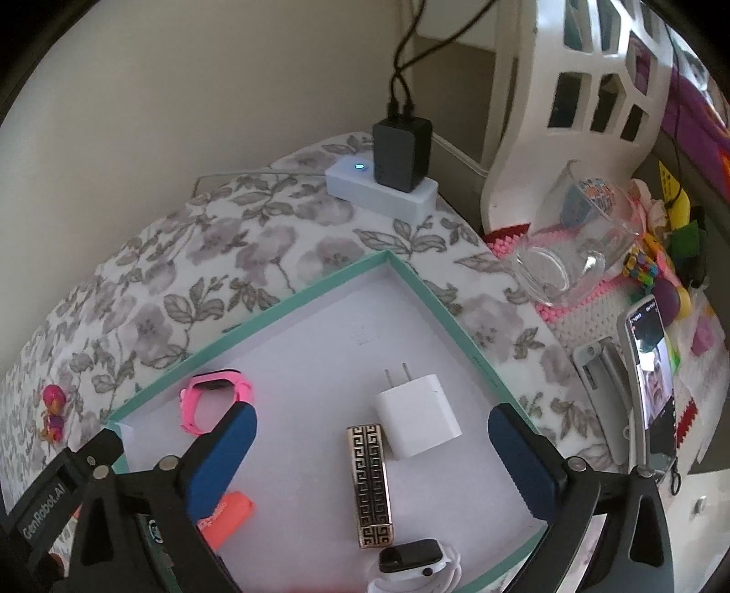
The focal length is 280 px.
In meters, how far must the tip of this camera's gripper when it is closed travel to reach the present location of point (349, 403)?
0.063

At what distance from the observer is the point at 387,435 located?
0.155m

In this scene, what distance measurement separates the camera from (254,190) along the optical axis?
0.316 metres

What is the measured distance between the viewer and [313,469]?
0.167 meters

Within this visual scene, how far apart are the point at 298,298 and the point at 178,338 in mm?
138

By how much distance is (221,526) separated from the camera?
0.125m

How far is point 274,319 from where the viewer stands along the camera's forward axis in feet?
0.658

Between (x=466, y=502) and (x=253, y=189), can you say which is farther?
(x=253, y=189)

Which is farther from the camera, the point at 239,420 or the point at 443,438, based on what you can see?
the point at 443,438

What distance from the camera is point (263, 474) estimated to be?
0.166 meters

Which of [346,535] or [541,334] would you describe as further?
[541,334]

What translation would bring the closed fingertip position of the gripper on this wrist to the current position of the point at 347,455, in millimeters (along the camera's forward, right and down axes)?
(41, -16, 51)

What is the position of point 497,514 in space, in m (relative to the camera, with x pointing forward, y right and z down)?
(0.142, 0.085, 0.129)

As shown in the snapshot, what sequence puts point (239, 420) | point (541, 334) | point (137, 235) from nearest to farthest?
point (239, 420)
point (541, 334)
point (137, 235)

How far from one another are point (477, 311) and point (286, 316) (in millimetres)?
149

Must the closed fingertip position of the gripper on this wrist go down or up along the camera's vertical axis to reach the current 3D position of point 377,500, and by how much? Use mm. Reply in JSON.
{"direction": "down", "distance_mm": 69}

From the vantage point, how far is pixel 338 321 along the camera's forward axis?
21.6 cm

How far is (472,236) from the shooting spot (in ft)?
0.832

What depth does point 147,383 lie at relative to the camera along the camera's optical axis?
0.203m

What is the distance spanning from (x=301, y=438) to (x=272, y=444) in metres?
0.023

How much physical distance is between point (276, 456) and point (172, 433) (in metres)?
0.101

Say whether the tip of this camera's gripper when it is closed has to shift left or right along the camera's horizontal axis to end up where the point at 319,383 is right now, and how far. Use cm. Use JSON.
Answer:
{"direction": "left", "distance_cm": 3.7}

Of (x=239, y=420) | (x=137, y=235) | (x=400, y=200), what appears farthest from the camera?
(x=137, y=235)

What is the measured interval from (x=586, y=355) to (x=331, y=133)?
1.499ft

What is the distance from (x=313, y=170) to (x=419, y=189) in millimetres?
157

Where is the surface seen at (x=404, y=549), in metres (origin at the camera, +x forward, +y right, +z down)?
(0.126, 0.021, 0.136)

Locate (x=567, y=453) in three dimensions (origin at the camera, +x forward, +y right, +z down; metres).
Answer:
(0.155, 0.148, 0.099)
